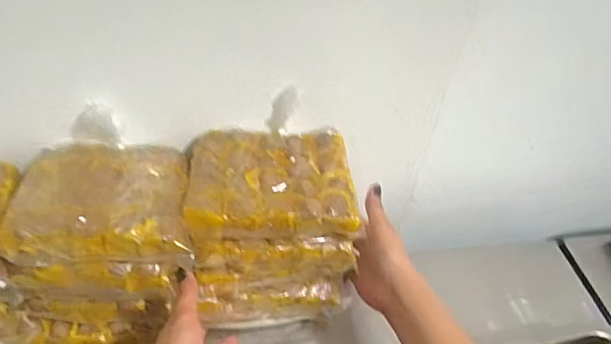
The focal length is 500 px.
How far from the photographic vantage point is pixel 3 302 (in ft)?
1.390

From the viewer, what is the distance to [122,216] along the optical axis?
0.409 m

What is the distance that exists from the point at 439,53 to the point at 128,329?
15.61 inches

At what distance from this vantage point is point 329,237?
0.462 m

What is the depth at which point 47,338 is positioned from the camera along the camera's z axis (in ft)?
1.537

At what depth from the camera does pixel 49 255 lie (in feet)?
1.303

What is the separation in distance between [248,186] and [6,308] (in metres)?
0.246

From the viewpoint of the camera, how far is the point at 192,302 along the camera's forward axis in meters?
0.408

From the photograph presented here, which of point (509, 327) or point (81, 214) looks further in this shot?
point (509, 327)

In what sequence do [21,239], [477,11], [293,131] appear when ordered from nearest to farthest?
[21,239], [477,11], [293,131]

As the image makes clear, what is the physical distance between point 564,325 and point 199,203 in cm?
43.0

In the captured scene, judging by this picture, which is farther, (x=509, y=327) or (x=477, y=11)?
(x=509, y=327)

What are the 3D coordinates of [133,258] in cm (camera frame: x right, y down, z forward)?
(-14.6, 7.3, 40.7)

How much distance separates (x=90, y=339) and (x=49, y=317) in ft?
0.150

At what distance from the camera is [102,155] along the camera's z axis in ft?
1.459

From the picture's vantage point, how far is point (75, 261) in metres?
0.404

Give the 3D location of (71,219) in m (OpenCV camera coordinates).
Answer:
(-0.194, 0.039, 0.396)

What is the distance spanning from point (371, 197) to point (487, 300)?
0.207 meters

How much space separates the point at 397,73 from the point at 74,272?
345mm

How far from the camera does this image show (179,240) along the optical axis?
1.314 feet

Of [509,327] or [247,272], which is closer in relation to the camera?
[247,272]

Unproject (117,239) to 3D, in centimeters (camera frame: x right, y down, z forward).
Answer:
(-15.5, 5.5, 39.6)

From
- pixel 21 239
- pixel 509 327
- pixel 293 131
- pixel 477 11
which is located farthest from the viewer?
pixel 509 327
